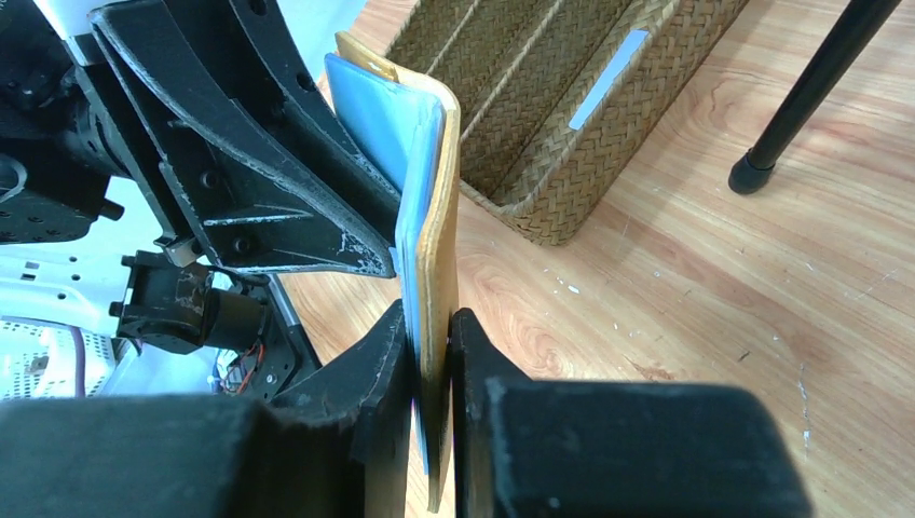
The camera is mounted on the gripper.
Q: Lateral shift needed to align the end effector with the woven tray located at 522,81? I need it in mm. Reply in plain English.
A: For the woven tray located at 522,81: 56 mm to the right.
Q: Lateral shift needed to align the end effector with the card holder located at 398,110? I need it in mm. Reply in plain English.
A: For the card holder located at 398,110: 11 mm to the left.
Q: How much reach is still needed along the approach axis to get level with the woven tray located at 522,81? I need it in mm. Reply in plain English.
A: About 231 mm, forward only.
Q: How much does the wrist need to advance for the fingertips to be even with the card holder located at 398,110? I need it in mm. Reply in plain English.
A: About 46 mm.
